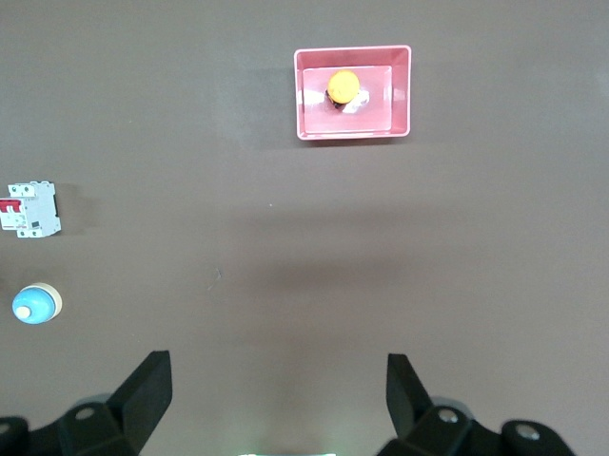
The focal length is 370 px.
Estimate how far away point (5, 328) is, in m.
0.610
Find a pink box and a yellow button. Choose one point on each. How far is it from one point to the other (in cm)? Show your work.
Pink box: pixel (379, 111), depth ≈ 53.2 cm
Yellow button: pixel (343, 85), depth ≈ 44.6 cm
Difference in the image plane ≈ 6.0 cm
Depth difference = 53.2 - 44.6 = 8.6 cm
Straight-line distance = √(difference in the image plane² + depth difference²) = √(6.0² + 8.6²) = 10.5 cm
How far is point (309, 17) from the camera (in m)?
0.507
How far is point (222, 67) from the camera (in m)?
0.521
